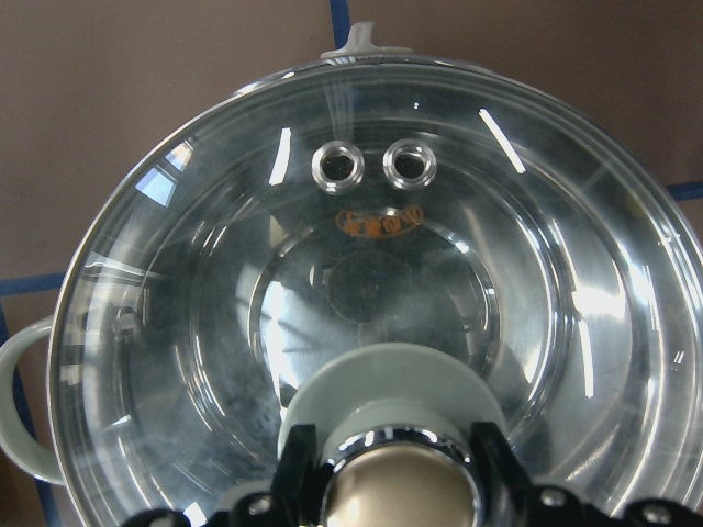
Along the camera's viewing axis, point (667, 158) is 29.8 cm out.
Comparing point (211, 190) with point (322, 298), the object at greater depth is point (322, 298).
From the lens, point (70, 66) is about 29.0 cm away.
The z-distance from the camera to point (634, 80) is 29.0 cm.
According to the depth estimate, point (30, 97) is 29.3 cm from the camera.
